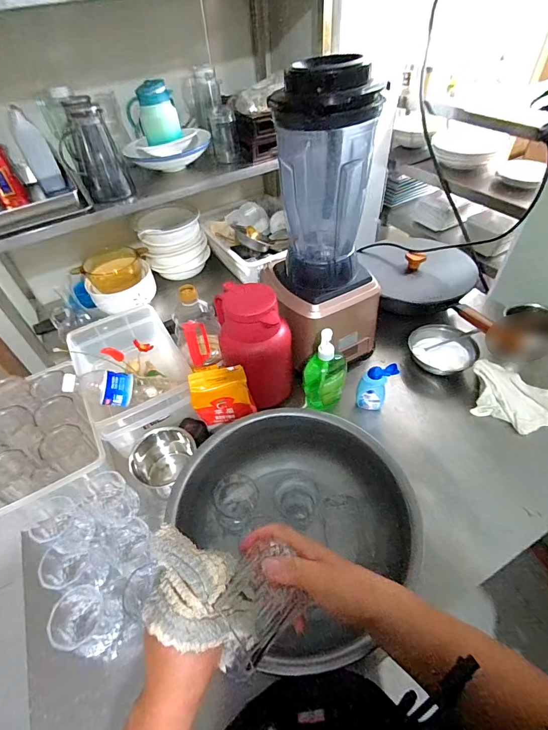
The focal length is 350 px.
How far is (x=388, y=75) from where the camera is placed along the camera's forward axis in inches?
53.82

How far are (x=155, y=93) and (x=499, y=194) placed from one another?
114.7 centimetres

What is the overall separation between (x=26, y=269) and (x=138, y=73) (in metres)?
0.839

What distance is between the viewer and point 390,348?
33.44 inches

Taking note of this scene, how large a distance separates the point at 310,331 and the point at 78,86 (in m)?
1.264

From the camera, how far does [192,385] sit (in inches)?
24.44

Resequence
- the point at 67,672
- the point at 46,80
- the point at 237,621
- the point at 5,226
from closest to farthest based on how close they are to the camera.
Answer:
the point at 237,621 < the point at 67,672 < the point at 5,226 < the point at 46,80

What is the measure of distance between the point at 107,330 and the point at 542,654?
1.590m

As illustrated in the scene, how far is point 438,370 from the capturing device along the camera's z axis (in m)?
0.776

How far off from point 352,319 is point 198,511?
0.510 meters

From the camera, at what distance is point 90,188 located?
108.7cm

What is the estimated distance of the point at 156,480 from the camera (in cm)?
66.4

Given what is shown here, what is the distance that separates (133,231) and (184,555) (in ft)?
4.510

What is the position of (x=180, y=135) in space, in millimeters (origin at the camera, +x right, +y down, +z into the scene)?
(-304, -744, 1144)

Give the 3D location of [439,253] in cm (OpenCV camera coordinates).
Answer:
(43.0, -29.3, 94.5)

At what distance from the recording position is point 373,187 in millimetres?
1493

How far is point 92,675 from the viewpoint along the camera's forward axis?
476 mm

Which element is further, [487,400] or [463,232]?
[463,232]

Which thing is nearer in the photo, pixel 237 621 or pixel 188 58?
pixel 237 621

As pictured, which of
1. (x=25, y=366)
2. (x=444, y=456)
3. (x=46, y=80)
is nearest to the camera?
(x=444, y=456)

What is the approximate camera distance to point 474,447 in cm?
69.0

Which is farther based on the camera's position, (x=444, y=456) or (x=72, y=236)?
(x=72, y=236)

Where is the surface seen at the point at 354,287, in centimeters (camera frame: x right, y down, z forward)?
(16.4, -15.8, 73.0)
